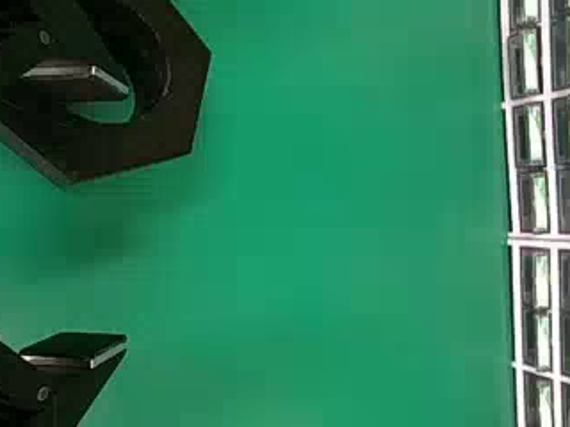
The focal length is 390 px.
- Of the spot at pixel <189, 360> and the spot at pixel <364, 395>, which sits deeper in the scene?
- I'd go with the spot at pixel <364, 395>.
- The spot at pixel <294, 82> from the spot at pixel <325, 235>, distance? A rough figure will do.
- About 13 cm.
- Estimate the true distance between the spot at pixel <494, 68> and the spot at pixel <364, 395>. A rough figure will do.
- Approximately 40 cm.
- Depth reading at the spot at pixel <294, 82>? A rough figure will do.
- About 31 cm from the camera.
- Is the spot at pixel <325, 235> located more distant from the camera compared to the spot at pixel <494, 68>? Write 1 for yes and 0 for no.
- 0
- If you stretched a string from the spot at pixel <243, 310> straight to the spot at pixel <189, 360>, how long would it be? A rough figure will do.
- Just about 5 cm.
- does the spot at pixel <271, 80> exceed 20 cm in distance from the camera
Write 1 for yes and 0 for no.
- 1
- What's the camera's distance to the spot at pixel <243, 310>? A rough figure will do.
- 29 cm, roughly.
